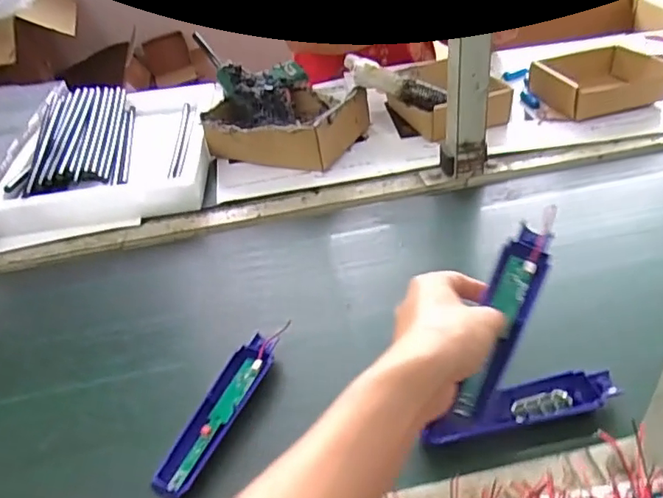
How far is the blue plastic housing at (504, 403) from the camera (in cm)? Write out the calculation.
Edge pixels: (422, 435), (620, 389)
True size: about 17.1 cm
Size in pixels = sqrt((620 - 422)^2 + (435 - 389)^2) = 203 px
Focal length: about 560 px
Depth = focal length * true size / size in pixels = 560 * 17.1 / 203 = 47.2 cm
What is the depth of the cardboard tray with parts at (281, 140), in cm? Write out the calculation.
Edge pixels: (201, 116), (369, 126)
True size: about 27.0 cm
Size in pixels = sqrt((369 - 201)^2 + (126 - 116)^2) = 168 px
Depth = focal length * true size / size in pixels = 560 * 27.0 / 168 = 90.0 cm
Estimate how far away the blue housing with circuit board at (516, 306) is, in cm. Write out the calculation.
Edge pixels: (548, 206), (462, 417)
True size: about 17.5 cm
Size in pixels = sqrt((548 - 462)^2 + (417 - 206)^2) = 228 px
Depth = focal length * true size / size in pixels = 560 * 17.5 / 228 = 43.0 cm
